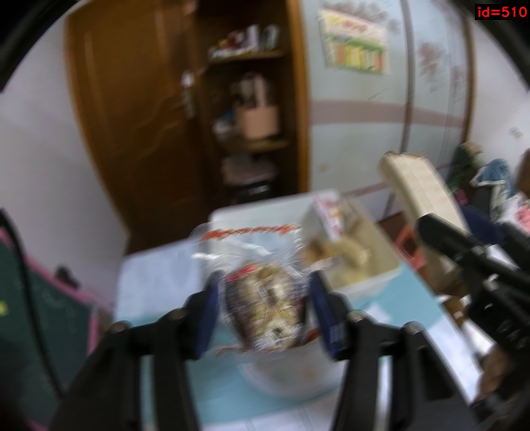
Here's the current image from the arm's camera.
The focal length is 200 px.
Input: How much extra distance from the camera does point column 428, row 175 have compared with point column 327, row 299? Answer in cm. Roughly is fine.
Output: around 3 centimeters
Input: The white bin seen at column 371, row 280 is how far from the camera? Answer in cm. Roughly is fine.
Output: around 27 centimeters
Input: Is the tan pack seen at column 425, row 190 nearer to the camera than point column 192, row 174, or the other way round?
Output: the tan pack seen at column 425, row 190
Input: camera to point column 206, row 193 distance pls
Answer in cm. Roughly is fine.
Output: around 152 centimeters
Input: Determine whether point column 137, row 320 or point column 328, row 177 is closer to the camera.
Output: point column 137, row 320
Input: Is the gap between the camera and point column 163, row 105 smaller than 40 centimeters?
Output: no
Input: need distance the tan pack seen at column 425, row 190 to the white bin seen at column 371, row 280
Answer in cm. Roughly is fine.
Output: around 19 centimeters
